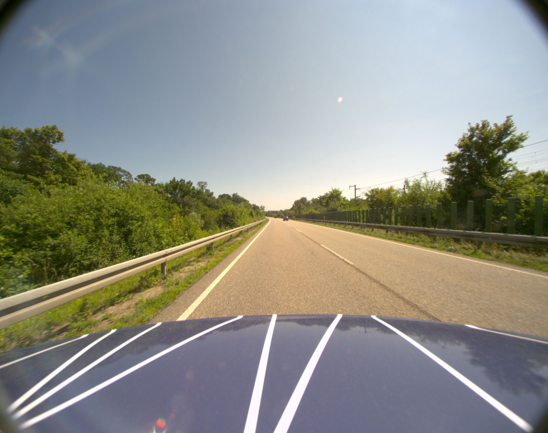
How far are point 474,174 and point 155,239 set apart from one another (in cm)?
1747

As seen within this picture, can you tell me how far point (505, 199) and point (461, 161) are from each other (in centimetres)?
386

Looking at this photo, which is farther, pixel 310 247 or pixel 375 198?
pixel 375 198

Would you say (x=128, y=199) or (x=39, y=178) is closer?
(x=128, y=199)

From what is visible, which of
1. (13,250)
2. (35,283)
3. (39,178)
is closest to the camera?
(35,283)

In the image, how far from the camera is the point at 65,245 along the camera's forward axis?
17.3 ft

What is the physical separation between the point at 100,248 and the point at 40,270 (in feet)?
4.88

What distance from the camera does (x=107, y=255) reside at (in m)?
6.66

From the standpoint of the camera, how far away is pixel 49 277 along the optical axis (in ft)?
17.0

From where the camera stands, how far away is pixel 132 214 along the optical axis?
734 centimetres

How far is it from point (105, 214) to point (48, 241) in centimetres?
155

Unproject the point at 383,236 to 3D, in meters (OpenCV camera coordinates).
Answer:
(7.22, 1.20, 12.77)

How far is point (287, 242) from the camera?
12.0 meters

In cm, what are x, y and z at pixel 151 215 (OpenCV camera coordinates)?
(-601, -16, 939)

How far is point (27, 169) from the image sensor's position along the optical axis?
26887 mm

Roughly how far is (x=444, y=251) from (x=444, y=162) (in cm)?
804

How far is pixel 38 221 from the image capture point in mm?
5442

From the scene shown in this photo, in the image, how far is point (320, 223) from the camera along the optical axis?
31.9 metres

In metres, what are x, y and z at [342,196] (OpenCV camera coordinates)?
(13.88, -4.50, 39.47)

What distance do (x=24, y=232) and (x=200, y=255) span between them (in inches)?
211

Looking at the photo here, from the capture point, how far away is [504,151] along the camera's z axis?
37.7ft

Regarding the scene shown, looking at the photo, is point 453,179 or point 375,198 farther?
point 375,198

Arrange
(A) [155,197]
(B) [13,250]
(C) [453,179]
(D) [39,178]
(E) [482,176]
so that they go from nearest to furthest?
(B) [13,250], (A) [155,197], (E) [482,176], (C) [453,179], (D) [39,178]
